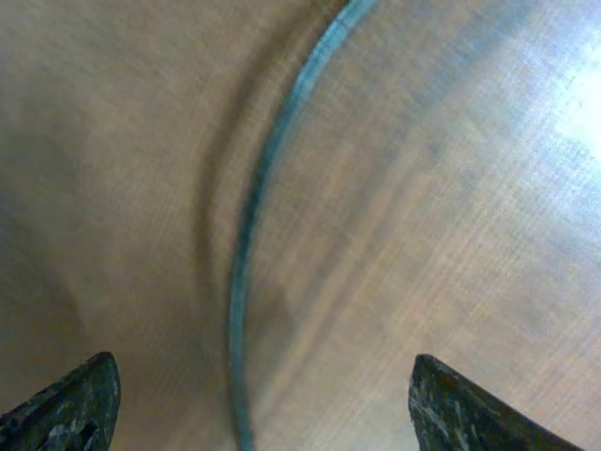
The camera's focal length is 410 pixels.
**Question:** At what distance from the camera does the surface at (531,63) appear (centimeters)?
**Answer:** 12.6 cm

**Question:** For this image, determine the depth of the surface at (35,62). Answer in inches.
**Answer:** 5.4 in

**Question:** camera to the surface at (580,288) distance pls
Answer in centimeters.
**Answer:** 13.8 cm

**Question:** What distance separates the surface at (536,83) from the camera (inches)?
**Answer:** 5.0 in

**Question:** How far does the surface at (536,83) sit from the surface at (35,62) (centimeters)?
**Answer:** 16.7 cm

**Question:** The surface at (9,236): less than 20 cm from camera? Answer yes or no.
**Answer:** Yes

